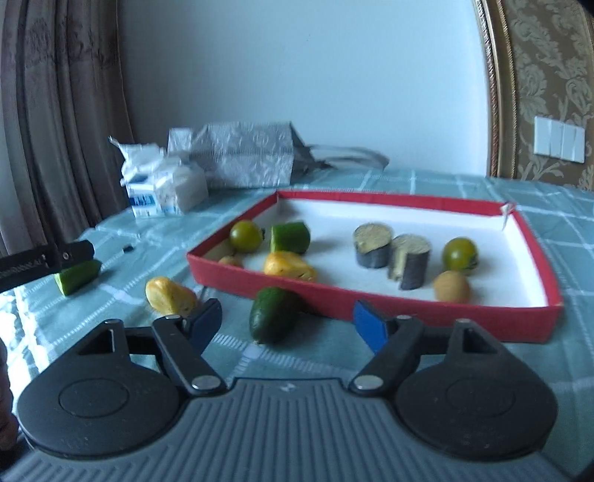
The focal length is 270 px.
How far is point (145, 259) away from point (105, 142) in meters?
0.800

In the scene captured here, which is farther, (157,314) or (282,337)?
(157,314)

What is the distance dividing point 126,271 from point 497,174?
0.737 meters

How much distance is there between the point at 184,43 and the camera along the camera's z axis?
29.38 inches

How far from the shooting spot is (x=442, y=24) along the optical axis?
1.484 feet

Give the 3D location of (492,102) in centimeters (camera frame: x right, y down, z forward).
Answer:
(45.3, -29.5, 42.8)

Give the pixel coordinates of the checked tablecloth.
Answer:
(538,200)

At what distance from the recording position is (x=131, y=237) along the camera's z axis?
39.9 cm

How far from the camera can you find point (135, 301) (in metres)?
0.245

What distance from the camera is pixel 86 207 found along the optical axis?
0.800m

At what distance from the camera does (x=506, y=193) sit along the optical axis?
0.369 meters

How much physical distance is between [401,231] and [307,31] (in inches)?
25.19

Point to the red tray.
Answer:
[426,315]

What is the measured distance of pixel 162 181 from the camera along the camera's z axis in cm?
43.0

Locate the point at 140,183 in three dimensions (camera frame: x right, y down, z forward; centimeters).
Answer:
(-26.5, -9.6, 45.0)

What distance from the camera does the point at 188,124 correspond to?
2.924 feet

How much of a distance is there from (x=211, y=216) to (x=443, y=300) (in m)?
0.353

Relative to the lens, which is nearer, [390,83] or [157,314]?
[157,314]
